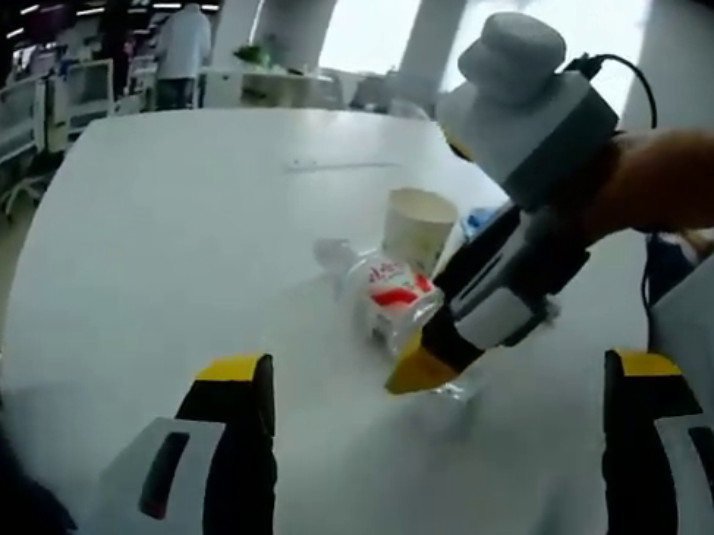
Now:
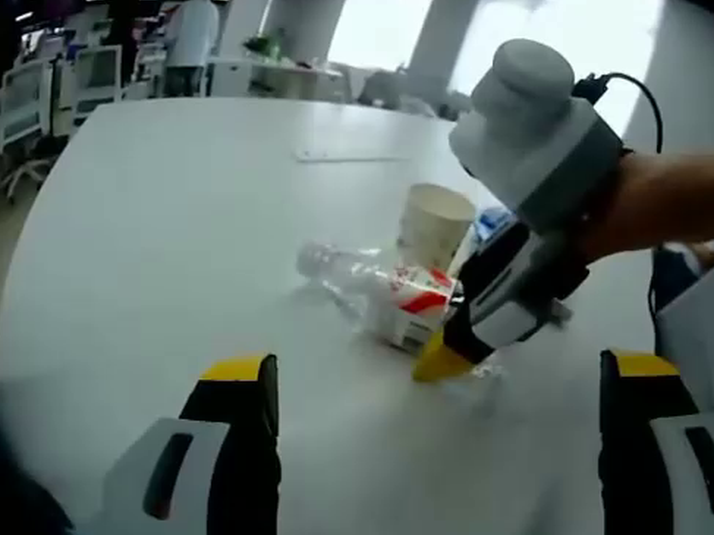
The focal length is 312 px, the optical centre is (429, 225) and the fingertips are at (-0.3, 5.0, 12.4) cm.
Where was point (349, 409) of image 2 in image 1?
[344, 412]
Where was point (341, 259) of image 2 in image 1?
[333, 265]
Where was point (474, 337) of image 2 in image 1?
[459, 336]
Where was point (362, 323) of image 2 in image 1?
[356, 327]
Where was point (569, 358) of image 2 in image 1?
[560, 357]
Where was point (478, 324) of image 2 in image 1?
[463, 318]
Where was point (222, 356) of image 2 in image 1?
[218, 356]
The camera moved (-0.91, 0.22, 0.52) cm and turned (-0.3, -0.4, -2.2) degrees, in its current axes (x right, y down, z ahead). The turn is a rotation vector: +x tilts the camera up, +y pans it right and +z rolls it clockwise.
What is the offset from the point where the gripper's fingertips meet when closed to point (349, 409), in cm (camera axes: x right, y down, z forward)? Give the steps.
In image 1: (344, 412)
Lens distortion: too large to triangulate
Estimated depth: about 15.8 cm
Right of the camera: about -4.7 cm
Down from the camera: about 11.0 cm
Offset = (right, down, depth) - fingertips = (-4.7, 11.0, 15.8) - (-0.3, 5.0, 12.4) = (-4.4, 6.0, 3.4) cm
If I closed now, would that point be between the fingertips? no
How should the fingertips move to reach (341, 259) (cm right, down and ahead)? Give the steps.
In image 1: (333, 265)
Lens distortion: small
Without the rotation = (333, 265) rotated by (0.3, 0.4, 2.2) degrees = (334, 260)
Shift in x = 334 - 341 = -7 px, too small to triangulate
Estimated depth: about 23.7 cm
Right of the camera: about -6.9 cm
Down from the camera: about 2.7 cm
Offset = (right, down, depth) - fingertips = (-6.9, 2.7, 23.7) - (-0.3, 5.0, 12.4) = (-6.6, -2.3, 11.3) cm
If I closed now, would that point be between the fingertips? no
